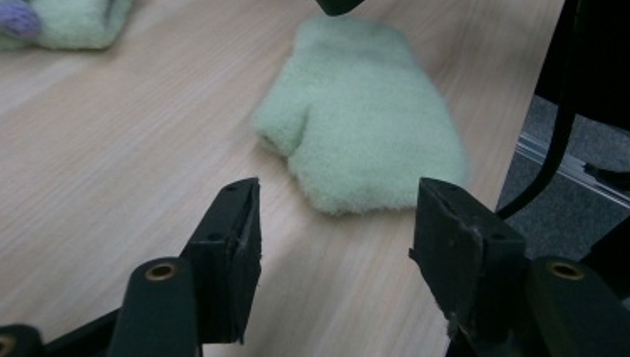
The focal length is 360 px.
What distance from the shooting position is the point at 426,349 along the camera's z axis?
0.403ft

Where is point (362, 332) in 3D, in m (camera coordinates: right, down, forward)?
(0.016, 0.052, 0.122)

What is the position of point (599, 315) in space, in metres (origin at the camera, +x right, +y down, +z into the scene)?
(0.043, 0.021, 0.056)

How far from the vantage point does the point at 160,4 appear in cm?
19.8

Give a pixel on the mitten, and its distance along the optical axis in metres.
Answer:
(364, 129), 0.140 metres

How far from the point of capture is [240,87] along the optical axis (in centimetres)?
17.4

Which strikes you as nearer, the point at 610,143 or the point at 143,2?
the point at 143,2

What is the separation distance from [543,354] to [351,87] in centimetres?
11.6

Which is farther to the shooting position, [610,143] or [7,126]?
[610,143]

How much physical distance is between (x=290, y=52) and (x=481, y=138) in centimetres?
10.8

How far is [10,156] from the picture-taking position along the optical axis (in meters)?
0.134

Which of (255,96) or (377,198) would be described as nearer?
(377,198)

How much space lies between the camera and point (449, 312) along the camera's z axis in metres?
0.081

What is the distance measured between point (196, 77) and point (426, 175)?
0.374 ft

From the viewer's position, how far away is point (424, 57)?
0.211 m

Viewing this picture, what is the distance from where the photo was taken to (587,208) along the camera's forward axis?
950mm

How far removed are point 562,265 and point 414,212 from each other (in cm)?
8.5

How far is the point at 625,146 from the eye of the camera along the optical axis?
1080 mm
